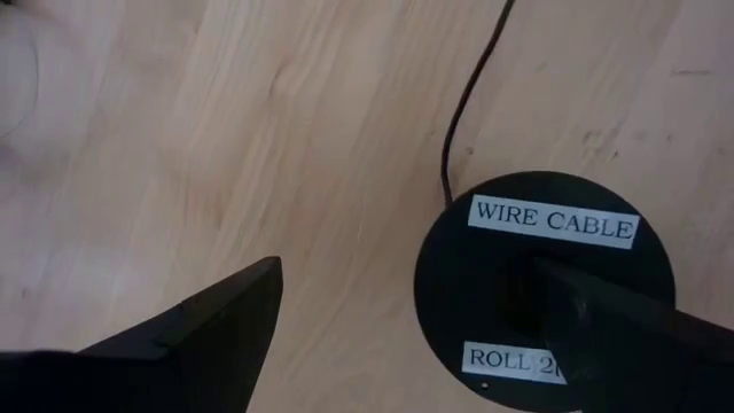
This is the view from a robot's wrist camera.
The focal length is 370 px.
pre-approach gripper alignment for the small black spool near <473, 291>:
0.020 metres to the right / 0.004 metres down
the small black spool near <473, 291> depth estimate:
0.107 metres
